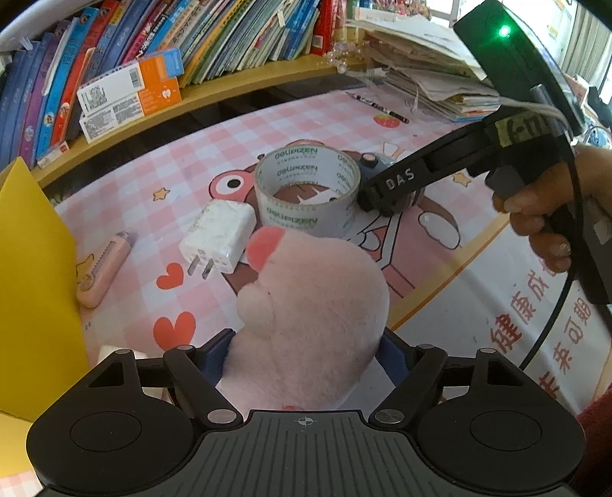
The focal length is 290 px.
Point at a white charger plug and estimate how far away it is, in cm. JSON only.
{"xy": [218, 237], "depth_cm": 19.7}
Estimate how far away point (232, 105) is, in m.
0.530
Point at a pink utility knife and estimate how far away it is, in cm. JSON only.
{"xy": [101, 267], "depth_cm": 19.6}
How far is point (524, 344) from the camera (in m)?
0.173
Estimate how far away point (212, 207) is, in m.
0.215
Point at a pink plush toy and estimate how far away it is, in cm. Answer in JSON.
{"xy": [309, 314], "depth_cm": 11.4}
